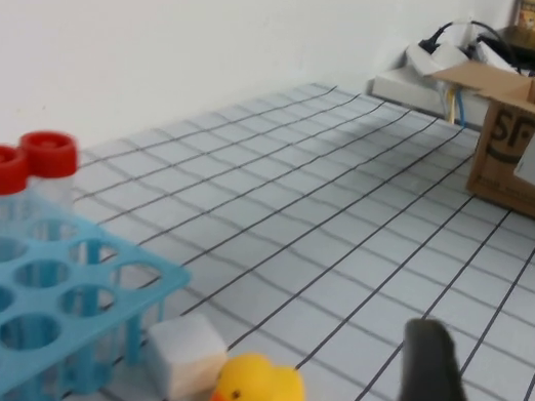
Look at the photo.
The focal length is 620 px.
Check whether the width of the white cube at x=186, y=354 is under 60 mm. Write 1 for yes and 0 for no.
1
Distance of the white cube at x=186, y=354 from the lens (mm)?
316 mm.
